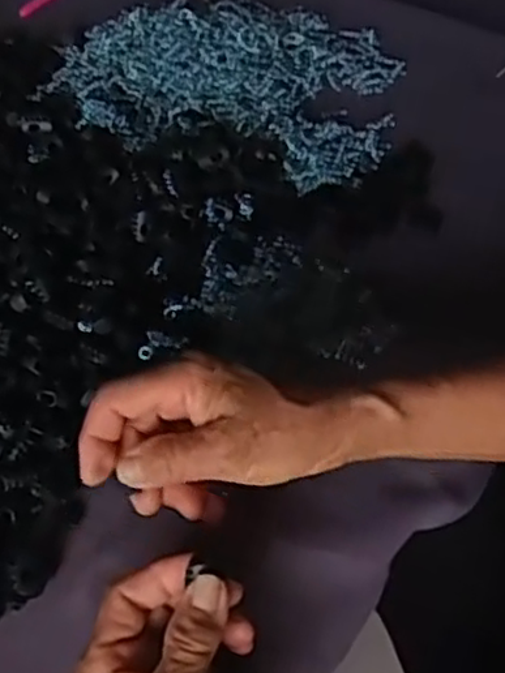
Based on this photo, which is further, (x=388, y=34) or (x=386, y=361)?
(x=388, y=34)

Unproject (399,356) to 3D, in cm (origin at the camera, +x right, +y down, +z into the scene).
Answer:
(8.5, 1.1, 48.9)

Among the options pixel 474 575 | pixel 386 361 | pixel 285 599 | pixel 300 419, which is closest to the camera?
pixel 300 419

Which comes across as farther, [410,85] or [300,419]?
[410,85]

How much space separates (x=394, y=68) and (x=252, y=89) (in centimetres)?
11.6

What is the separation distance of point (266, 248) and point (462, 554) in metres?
0.232

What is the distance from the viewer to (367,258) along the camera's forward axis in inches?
20.22

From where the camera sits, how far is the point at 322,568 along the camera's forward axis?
1.382 ft

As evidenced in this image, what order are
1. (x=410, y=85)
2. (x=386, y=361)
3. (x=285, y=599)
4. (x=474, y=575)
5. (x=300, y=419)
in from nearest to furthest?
1. (x=300, y=419)
2. (x=285, y=599)
3. (x=386, y=361)
4. (x=474, y=575)
5. (x=410, y=85)

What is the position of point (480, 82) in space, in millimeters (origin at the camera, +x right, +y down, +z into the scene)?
(173, -193, 628)

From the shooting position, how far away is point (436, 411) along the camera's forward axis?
0.380 m

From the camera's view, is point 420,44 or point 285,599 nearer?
point 285,599

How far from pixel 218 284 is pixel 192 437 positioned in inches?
6.23

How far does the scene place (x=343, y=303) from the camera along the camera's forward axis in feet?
1.658

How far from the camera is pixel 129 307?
47.6 cm

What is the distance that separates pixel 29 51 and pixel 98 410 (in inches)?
15.51

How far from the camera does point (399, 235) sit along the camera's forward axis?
522mm

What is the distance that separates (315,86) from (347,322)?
8.84 inches

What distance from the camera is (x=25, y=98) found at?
1.960ft

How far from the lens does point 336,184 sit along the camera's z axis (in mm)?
559

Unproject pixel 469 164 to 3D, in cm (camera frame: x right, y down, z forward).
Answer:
(16.9, -13.5, 65.1)

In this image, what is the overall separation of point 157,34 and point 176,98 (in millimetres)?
65

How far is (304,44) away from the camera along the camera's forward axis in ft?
2.125
